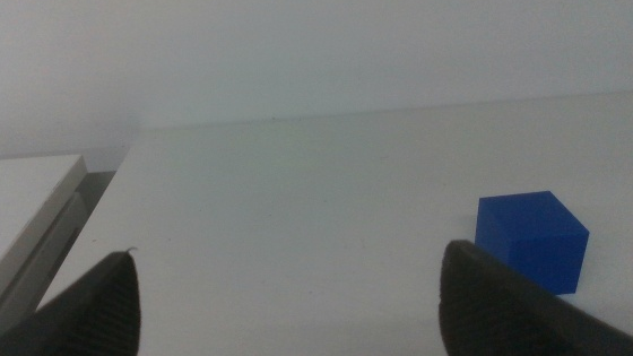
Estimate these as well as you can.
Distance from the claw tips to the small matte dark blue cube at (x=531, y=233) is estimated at 0.25 m.
